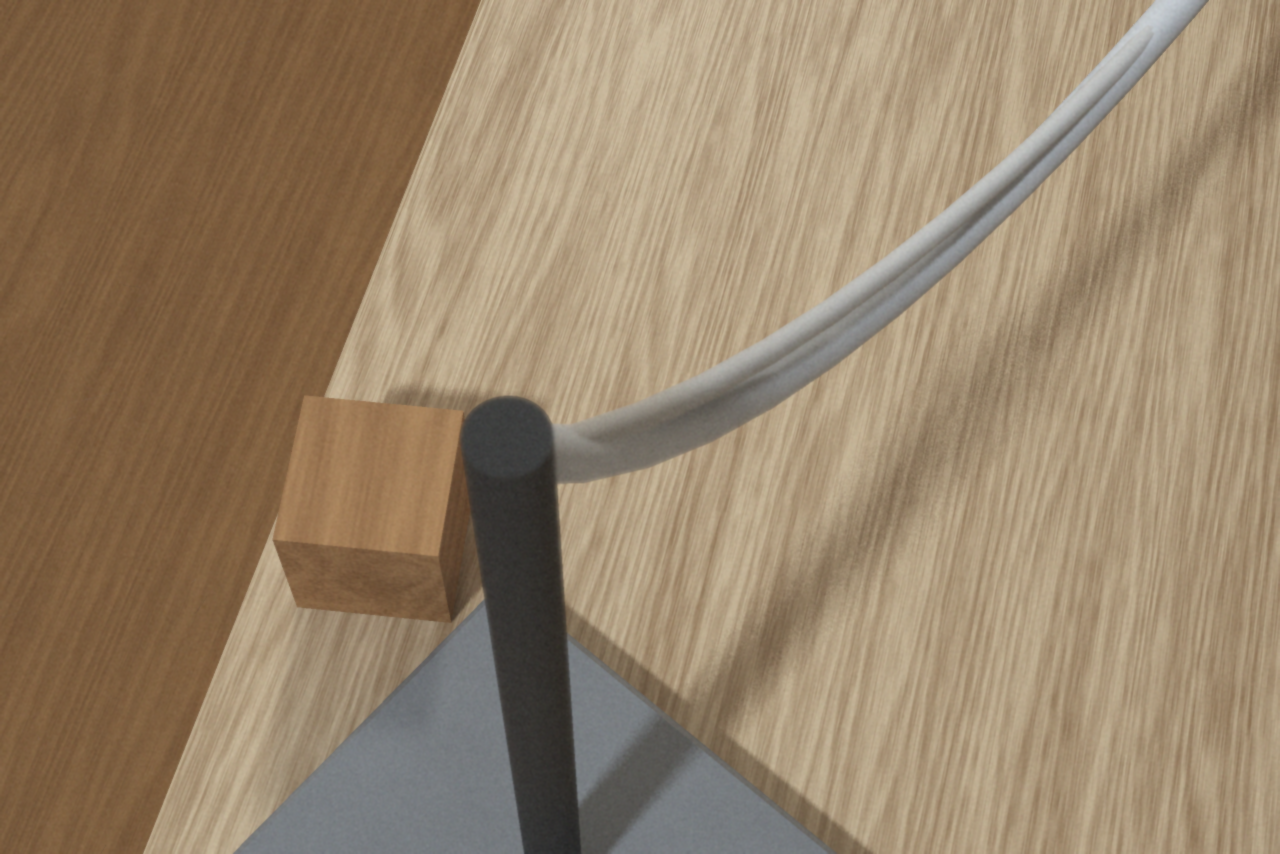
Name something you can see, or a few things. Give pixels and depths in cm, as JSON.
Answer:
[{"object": "cube", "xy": [374, 509], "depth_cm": 47.8}]

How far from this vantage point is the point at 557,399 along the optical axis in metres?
0.541

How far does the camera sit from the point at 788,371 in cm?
35.3

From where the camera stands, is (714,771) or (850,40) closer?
(714,771)

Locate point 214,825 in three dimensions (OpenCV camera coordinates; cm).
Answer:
(-10.6, 9.9, 48.1)

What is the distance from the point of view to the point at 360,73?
1.623 meters

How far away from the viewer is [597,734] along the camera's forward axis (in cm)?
47.8

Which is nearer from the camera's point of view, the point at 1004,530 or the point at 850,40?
the point at 1004,530

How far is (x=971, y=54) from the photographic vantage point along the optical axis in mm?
603

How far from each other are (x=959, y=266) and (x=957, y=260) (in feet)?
0.567

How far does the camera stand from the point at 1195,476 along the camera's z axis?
53.1cm

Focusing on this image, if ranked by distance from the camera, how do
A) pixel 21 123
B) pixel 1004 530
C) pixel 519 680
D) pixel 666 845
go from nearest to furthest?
pixel 519 680, pixel 666 845, pixel 1004 530, pixel 21 123

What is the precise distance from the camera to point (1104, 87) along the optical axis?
0.415m

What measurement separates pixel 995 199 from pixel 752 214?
6.97 inches

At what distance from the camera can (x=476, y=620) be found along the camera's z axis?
1.616 ft

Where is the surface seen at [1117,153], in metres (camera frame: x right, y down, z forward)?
(0.145, -0.083, 0.585)

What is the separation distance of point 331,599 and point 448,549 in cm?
3.7

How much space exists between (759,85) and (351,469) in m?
0.195
